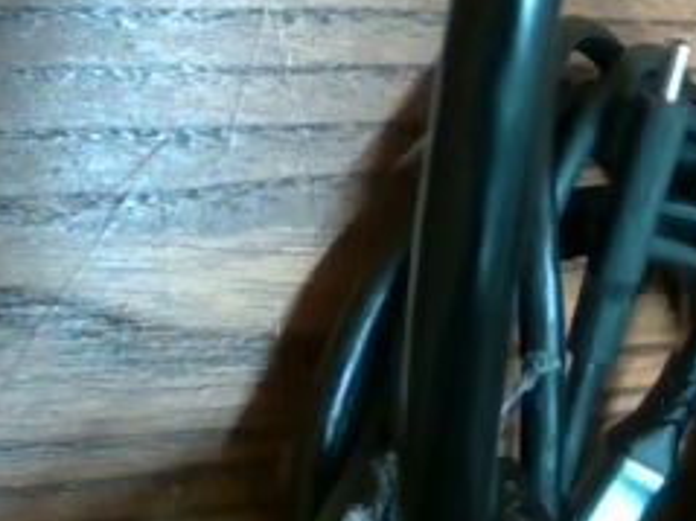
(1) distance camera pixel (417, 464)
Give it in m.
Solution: It's roughly 0.072 m from the lens.
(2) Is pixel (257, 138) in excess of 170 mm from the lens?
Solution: nope
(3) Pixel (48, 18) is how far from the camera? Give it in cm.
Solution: 10.2 cm.
